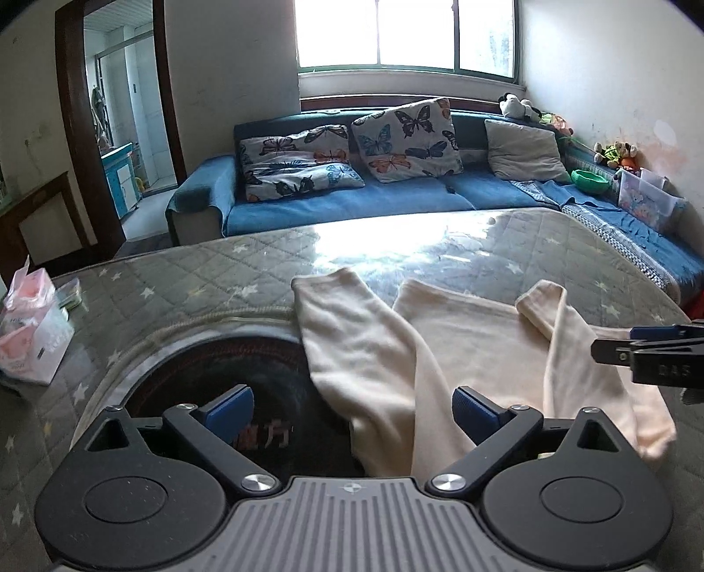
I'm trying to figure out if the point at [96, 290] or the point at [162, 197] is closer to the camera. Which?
The point at [96, 290].

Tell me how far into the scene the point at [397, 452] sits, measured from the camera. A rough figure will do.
185 mm.

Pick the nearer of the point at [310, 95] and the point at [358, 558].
The point at [358, 558].

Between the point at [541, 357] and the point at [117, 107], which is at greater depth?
The point at [117, 107].

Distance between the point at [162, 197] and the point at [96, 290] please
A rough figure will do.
3079 mm.

